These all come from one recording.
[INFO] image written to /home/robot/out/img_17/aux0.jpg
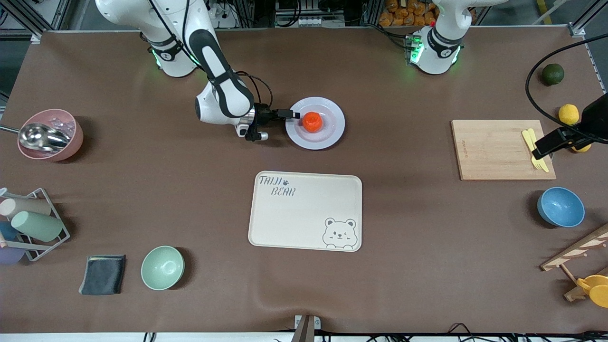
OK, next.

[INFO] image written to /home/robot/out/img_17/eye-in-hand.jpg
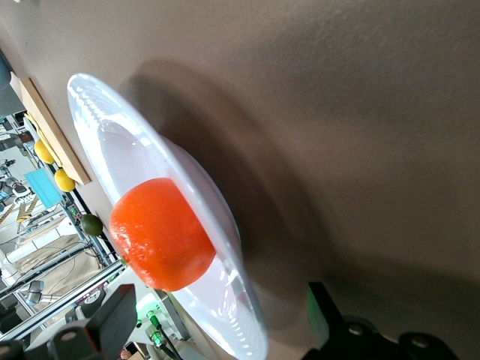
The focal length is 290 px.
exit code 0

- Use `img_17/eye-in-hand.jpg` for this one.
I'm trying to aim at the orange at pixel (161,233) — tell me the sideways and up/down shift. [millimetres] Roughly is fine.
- You'd go 35 millimetres to the left and 29 millimetres up.
